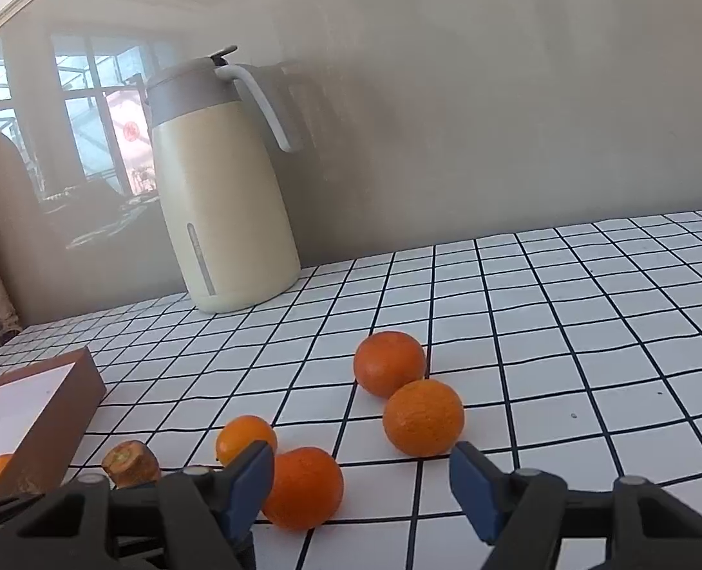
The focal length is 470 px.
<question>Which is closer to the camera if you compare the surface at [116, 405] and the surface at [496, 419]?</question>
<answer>Closer: the surface at [496, 419]</answer>
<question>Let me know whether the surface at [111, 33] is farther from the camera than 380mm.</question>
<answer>Yep</answer>
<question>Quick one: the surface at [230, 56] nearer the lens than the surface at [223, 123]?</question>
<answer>Nope</answer>
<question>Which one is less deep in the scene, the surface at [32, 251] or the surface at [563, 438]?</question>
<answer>The surface at [563, 438] is nearer.</answer>
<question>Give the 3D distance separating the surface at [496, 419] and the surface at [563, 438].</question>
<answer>That's roughly 40mm.</answer>
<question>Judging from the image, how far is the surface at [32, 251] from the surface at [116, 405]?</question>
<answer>Just about 527mm.</answer>
